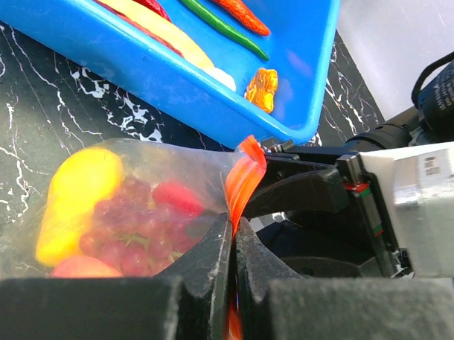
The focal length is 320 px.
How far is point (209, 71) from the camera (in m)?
0.41
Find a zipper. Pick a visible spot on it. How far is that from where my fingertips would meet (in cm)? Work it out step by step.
Where the fingertips would meet: at (233, 222), depth ≈ 14.9 cm
Zipper: at (247, 174), depth ≈ 12.9 cm
Ahead = object depth − fingertip depth = 12.9 − 14.9 = -2.0 cm
Right of the fingertips ≈ 0.6 cm
Down from the fingertips ≈ -2.2 cm
Straight-line distance = √(ahead² + right² + down²) = √((-2.0)² + 0.6² + (-2.2)²) = 3.0 cm
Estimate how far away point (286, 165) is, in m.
0.20
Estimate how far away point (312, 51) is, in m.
0.43
